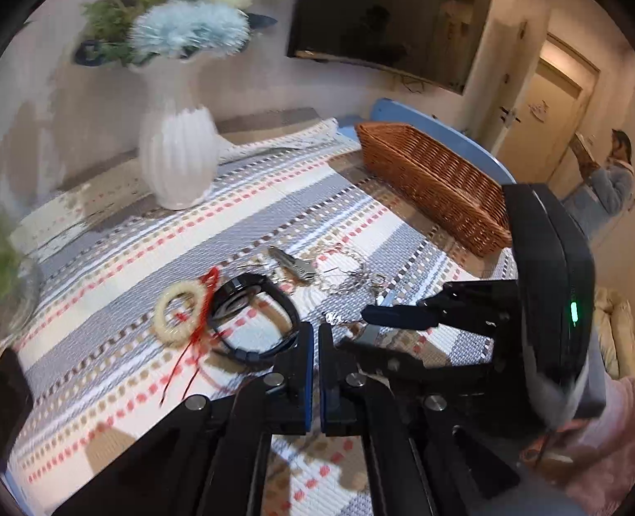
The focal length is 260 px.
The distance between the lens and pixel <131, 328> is 0.16 m.
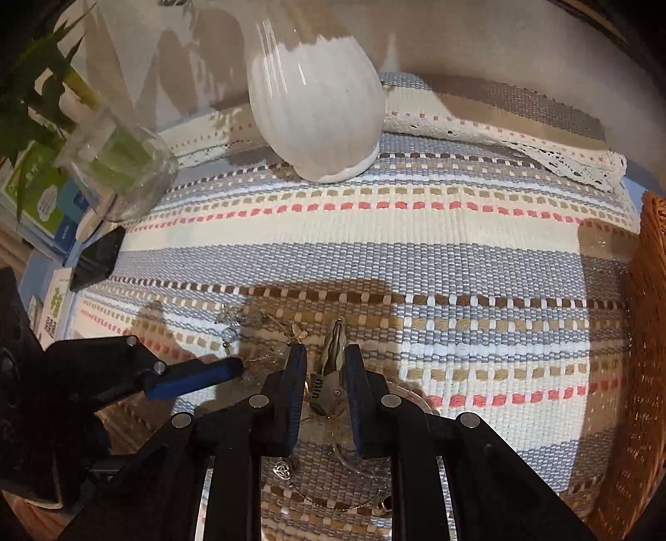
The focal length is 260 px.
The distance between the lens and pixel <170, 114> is 0.26 m.
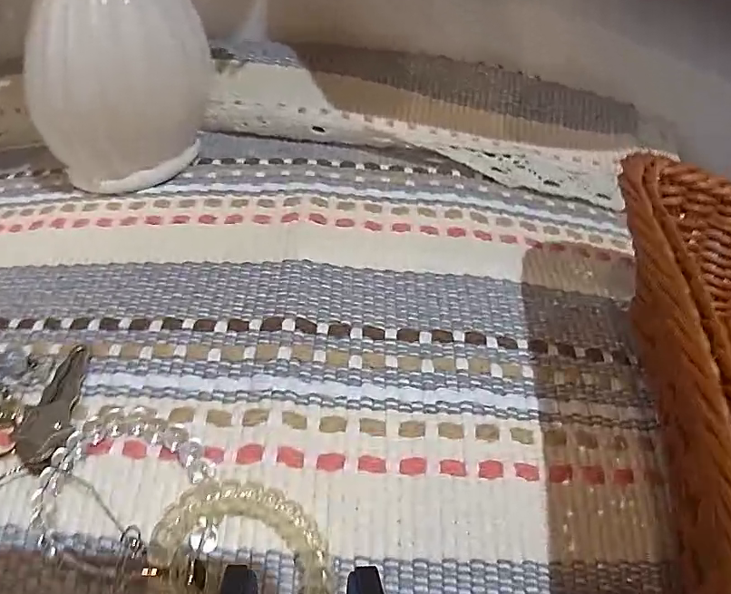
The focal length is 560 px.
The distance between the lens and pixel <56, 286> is 0.22 m.
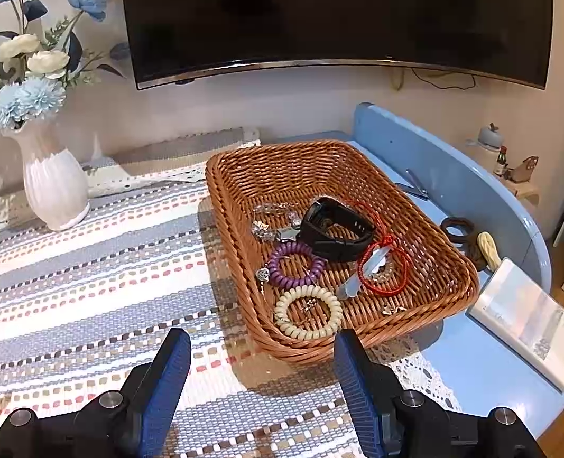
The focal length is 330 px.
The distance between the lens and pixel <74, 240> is 0.38 m.
